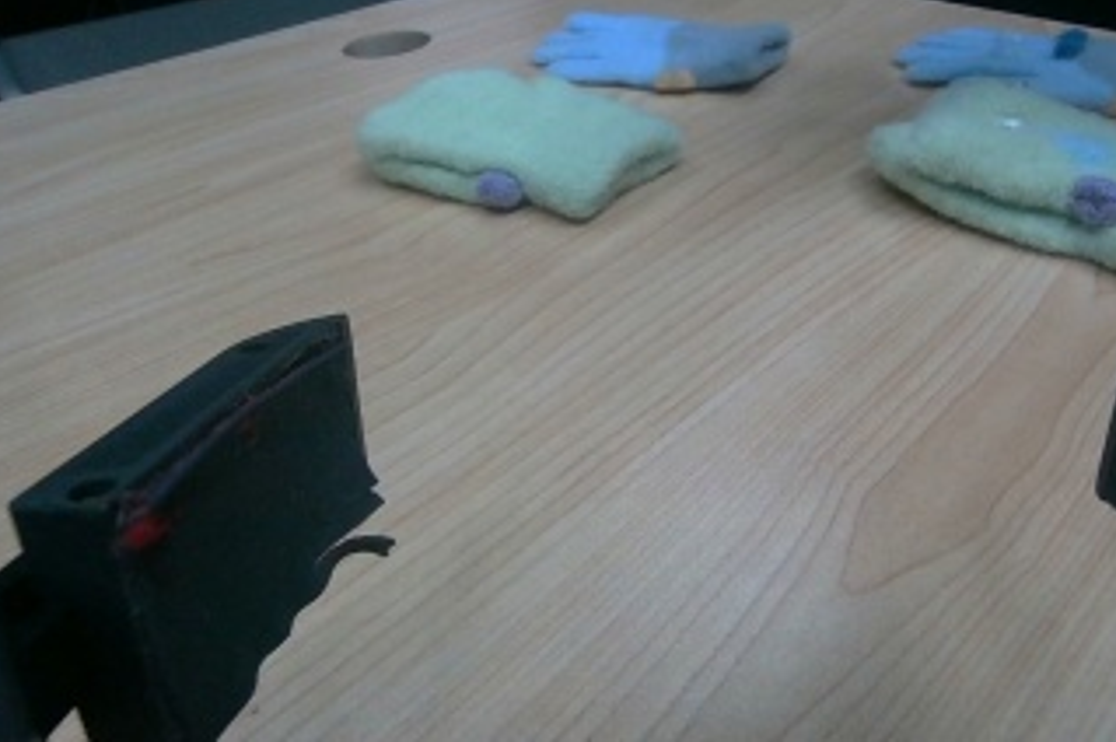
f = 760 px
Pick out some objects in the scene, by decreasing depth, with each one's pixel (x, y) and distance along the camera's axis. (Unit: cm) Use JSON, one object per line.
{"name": "blue glove", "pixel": [638, 50], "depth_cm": 37.1}
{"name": "light green fuzzy glove", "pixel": [491, 138], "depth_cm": 27.2}

